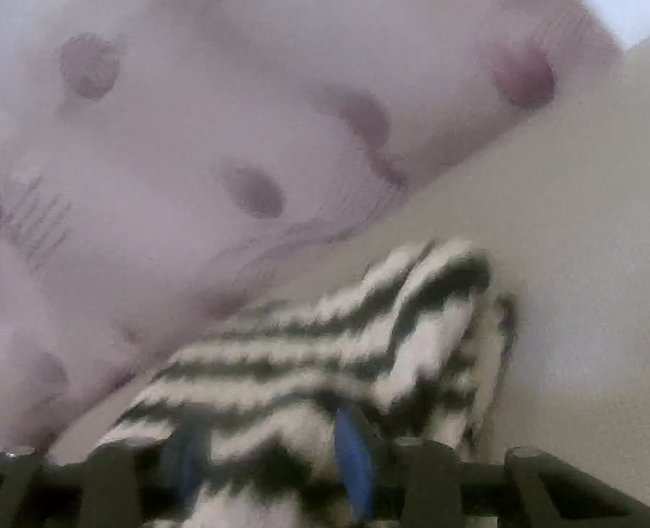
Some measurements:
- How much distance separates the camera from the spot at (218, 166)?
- 55.3 cm from the camera.
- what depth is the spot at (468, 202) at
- Somewhere near 42.7 cm.
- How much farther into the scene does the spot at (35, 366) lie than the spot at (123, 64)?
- That's about 30.8 cm.
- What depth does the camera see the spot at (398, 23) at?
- Depth: 41.6 cm.
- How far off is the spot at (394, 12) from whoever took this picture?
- It's 41.1 cm away.
